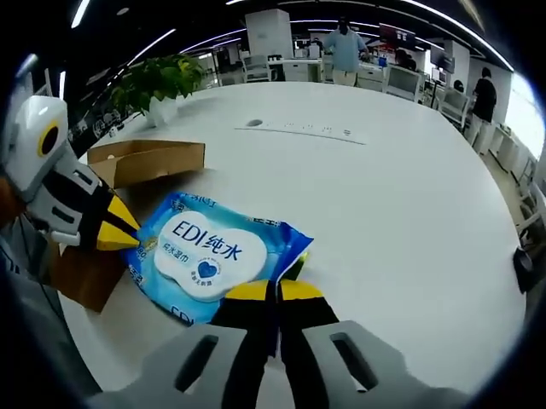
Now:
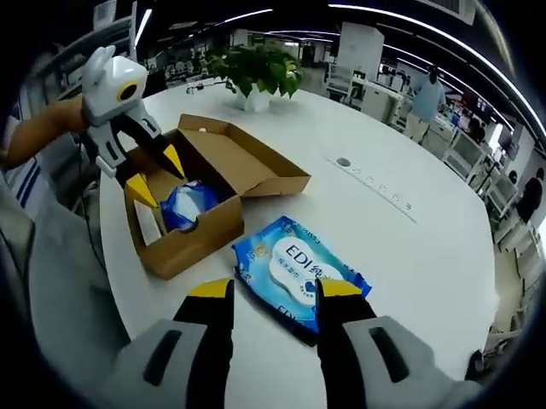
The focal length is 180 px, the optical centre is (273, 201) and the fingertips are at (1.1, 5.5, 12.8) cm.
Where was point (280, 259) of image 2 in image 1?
[165, 244]
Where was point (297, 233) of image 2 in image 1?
[189, 206]
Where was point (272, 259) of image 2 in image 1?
[157, 248]
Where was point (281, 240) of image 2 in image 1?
[170, 221]
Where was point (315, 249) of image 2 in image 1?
[211, 215]
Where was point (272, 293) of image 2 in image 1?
[163, 292]
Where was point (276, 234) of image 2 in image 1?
[166, 217]
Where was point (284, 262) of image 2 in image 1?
[170, 246]
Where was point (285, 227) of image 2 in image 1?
[174, 204]
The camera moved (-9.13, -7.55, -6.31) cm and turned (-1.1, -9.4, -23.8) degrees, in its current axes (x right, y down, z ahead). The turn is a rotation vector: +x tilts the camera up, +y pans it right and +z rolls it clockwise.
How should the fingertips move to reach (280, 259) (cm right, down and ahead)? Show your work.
Same point in image 1: (165, 244)
Lens distortion: too large to triangulate
Estimated depth: about 22.2 cm
Right of the camera: about 0.8 cm
Down from the camera: about 7.4 cm
From the fingertips = (right, down, depth) - fingertips = (0.8, 7.4, 22.2) - (1.1, 5.5, 12.8) = (-0.3, 1.9, 9.4) cm
Between the fingers? no
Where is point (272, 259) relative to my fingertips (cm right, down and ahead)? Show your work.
Same point in image 1: (157, 248)
Lens distortion: too large to triangulate
Estimated depth: about 22.1 cm
Right of the camera: about -0.2 cm
Down from the camera: about 7.4 cm
From the fingertips = (right, down, depth) - fingertips = (-0.2, 7.4, 22.1) - (1.1, 5.5, 12.8) = (-1.3, 1.9, 9.3) cm
Between the fingers? no
